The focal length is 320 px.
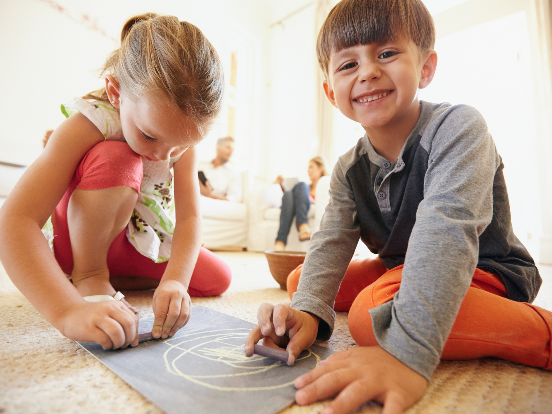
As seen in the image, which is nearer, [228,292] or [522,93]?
[228,292]

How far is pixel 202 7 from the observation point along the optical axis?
3297mm

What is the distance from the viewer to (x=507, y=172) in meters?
2.60

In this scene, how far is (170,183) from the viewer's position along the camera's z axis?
31.5 inches

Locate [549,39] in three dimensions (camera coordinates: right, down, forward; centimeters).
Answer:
(177, -109, 216)

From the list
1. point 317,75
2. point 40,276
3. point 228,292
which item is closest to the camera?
point 40,276

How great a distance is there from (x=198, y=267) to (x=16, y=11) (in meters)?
2.39

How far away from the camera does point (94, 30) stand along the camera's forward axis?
2434 mm

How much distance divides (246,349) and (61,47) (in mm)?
2721

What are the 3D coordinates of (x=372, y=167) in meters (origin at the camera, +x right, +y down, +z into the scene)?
(0.20, -0.08, 0.67)

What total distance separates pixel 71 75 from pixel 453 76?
3.10m

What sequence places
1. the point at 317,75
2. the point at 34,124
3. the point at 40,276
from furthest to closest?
the point at 317,75, the point at 34,124, the point at 40,276

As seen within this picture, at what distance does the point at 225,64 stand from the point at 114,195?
10.9 ft

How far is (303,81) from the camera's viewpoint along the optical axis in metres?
3.75

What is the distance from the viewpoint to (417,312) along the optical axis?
354 mm

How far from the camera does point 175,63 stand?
1.70ft

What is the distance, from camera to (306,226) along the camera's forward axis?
86.6 inches

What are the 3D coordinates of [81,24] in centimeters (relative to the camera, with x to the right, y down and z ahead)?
(-146, -137, 235)

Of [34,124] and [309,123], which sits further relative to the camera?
[309,123]

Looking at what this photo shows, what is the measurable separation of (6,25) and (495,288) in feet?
9.36

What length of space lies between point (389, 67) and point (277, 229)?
6.28ft

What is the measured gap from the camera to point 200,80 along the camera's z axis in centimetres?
54

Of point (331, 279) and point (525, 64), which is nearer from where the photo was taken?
point (331, 279)
